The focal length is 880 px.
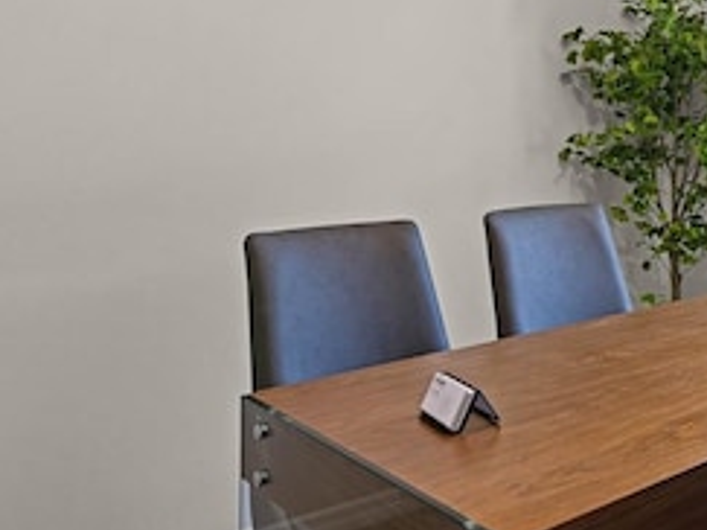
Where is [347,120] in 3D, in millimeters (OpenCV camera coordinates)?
(-10, -449, 2788)

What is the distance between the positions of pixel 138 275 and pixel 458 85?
3.86ft

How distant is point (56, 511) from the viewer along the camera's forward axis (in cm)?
250

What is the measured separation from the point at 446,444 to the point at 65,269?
4.56ft

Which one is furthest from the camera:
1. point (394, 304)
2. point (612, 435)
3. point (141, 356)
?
point (141, 356)

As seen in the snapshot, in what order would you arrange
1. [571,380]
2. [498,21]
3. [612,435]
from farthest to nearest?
[498,21] → [571,380] → [612,435]

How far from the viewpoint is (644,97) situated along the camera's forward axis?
3068mm

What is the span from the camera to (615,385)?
1556mm

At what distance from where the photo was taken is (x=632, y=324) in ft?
6.58

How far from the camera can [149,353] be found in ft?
8.45

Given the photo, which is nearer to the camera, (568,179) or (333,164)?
(333,164)

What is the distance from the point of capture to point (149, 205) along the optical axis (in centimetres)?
251

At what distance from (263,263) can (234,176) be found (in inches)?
29.6

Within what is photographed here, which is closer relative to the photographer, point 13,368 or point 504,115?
point 13,368

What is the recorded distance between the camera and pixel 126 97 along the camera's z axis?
2.45 m

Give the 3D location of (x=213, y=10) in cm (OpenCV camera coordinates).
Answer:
(-37, -71, 253)

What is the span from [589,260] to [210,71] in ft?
3.80

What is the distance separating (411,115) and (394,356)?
1118 millimetres

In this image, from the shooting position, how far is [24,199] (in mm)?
2354

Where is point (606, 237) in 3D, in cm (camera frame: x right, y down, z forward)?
(70, -7, 238)

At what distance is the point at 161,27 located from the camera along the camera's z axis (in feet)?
8.09

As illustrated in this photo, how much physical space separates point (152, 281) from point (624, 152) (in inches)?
66.3
